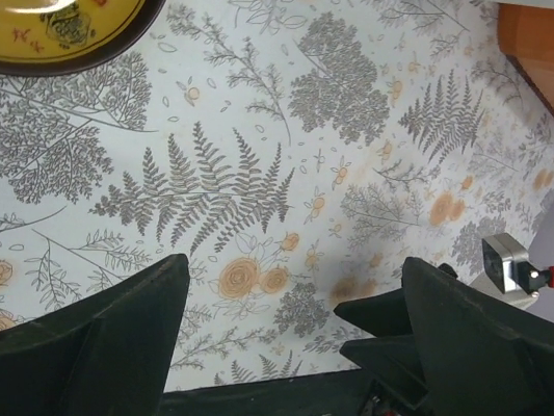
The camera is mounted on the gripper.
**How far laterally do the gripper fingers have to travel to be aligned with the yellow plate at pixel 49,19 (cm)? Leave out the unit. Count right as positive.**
-12

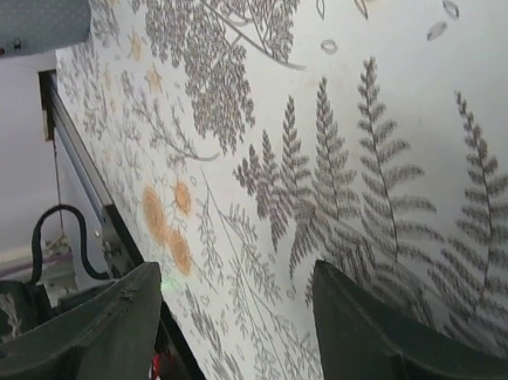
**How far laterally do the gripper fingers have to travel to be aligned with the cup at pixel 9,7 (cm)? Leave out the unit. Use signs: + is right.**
-15

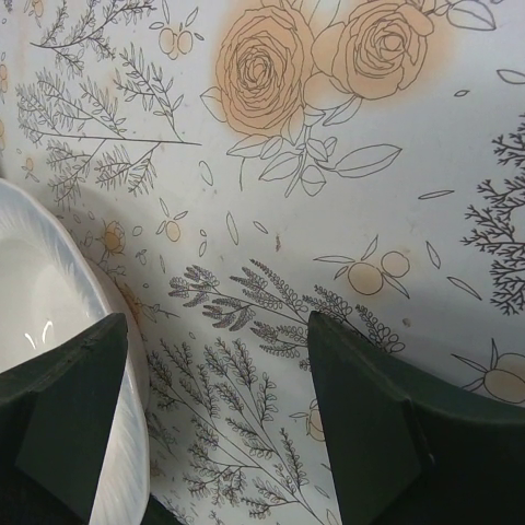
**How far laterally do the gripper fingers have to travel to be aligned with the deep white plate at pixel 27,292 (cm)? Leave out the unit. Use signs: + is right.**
-12

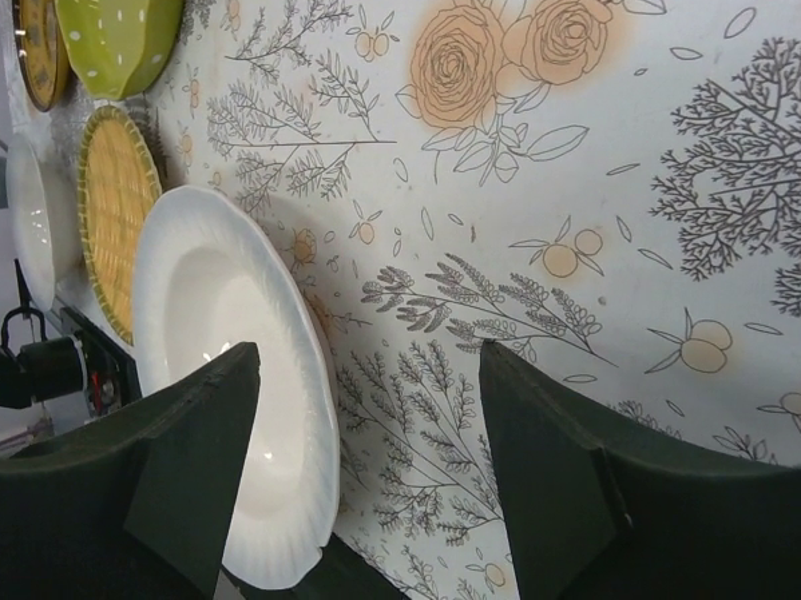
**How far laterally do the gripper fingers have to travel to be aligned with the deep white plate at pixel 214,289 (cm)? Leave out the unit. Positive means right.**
-9

